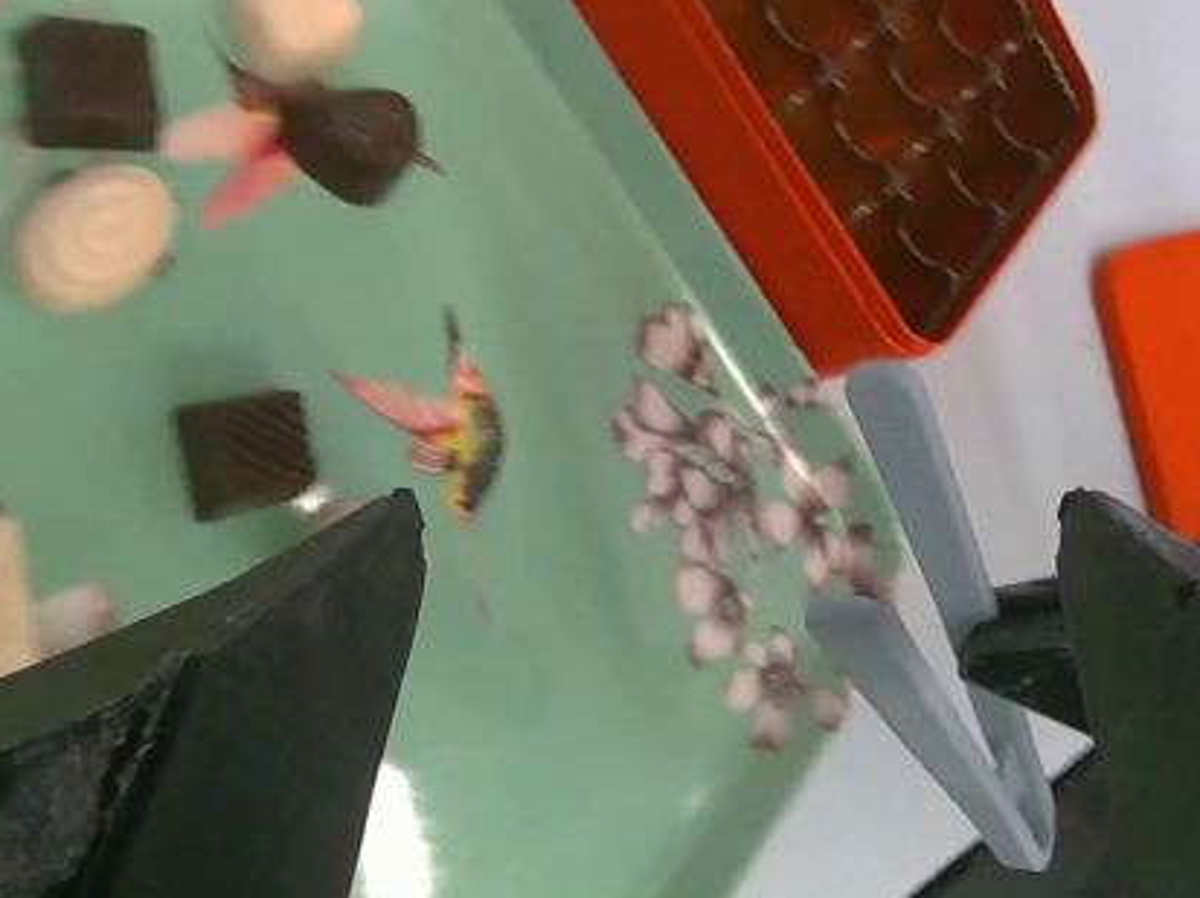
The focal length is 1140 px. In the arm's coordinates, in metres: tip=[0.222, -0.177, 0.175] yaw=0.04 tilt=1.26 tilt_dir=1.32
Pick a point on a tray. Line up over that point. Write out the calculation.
Tray: pixel (600, 748)
Going straight down, the gripper lands at: (286, 592)
Gap right in the picture: about 0.092 m
Gap up in the picture: about -0.039 m
Picture right, in the arm's axes = (cos(yaw), sin(yaw)) = (cos(0.04), sin(0.04)) = (0.999, 0.040)
Picture up, in the arm's axes = (-sin(yaw), cos(yaw)) = (-0.040, 0.999)
Move = gap right * picture right + gap up * picture up = 0.092 * (0.999, 0.040) + (-0.039) * (-0.040, 0.999) = (0.093, -0.035) m
New position = tip + move = (0.222, -0.177) + (0.093, -0.035) = (0.315, -0.212) m
Distance to move = sqrt(0.093^2 + (-0.035)^2) = 0.099 m
Already lined up (within 0.02 m)? 0.099 >= 0.02, so no
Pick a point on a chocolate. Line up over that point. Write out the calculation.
Chocolate: pixel (88, 77)
Going straight down, the gripper lands at: (286, 592)
Gap right in the picture: about -0.060 m
Gap up in the picture: about 0.107 m
Picture right, in the arm's axes = (cos(yaw), sin(yaw)) = (cos(0.04), sin(0.04)) = (0.999, 0.040)
Picture up, in the arm's axes = (-sin(yaw), cos(yaw)) = (-0.040, 0.999)
Move = gap right * picture right + gap up * picture up = -0.060 * (0.999, 0.040) + 0.107 * (-0.040, 0.999) = (-0.064, 0.104) m
New position = tip + move = (0.222, -0.177) + (-0.064, 0.104) = (0.158, -0.073) m
Distance to move = sqrt((-0.064)^2 + 0.104^2) = 0.122 m
Already lined up (within 0.02 m)? 0.122 >= 0.02, so no
